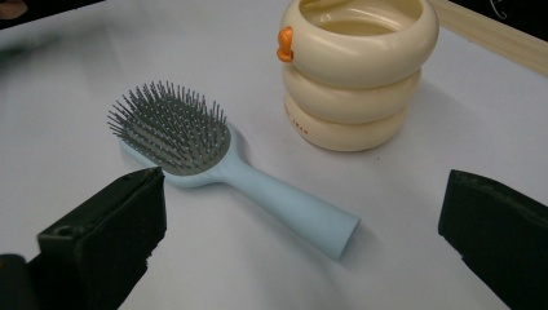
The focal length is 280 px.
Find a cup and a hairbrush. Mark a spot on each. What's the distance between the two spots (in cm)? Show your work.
Cup: at (352, 71), depth ≈ 16.7 cm
Hairbrush: at (220, 168), depth ≈ 21.1 cm
Gap across the image ≈ 10.5 cm
Depth gap = 21.1 - 16.7 = 4.4 cm
Distance = √(gap across the image² + depth gap²) = √(10.5² + 4.4²) = 11.4 cm
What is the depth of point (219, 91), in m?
0.293
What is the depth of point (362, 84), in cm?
17.3
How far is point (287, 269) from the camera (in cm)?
18.3
